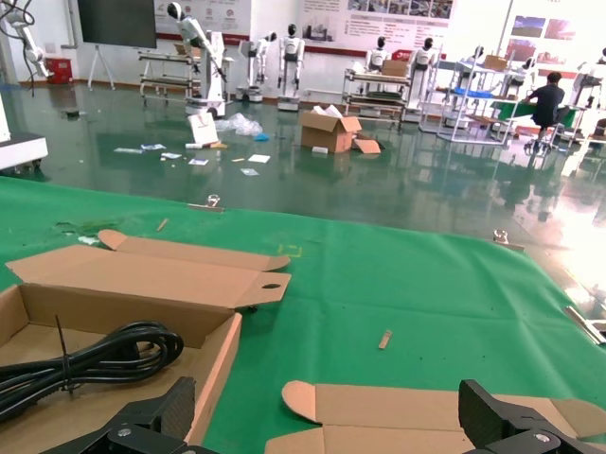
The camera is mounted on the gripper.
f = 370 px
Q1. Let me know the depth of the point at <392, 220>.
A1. 2.75 metres

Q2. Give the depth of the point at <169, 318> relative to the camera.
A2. 0.39 metres

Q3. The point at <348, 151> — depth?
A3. 4.21 metres

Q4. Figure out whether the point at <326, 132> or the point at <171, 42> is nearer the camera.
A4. the point at <326, 132>

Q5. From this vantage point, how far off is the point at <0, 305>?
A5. 0.37 metres

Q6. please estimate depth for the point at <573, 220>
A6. 2.93 metres

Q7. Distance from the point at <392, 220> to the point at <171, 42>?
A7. 4.67 metres

